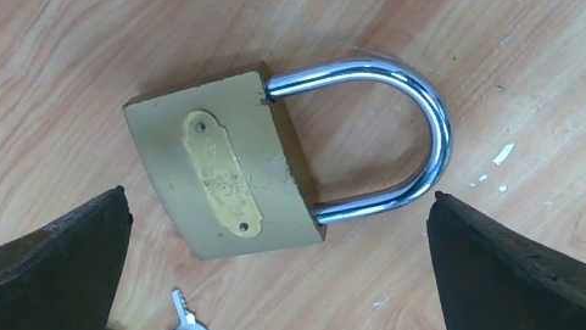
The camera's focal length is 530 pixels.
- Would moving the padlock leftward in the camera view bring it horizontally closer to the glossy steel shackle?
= no
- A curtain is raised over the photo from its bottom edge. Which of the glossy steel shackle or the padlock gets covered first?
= the padlock
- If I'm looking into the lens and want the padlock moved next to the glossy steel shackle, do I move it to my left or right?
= left
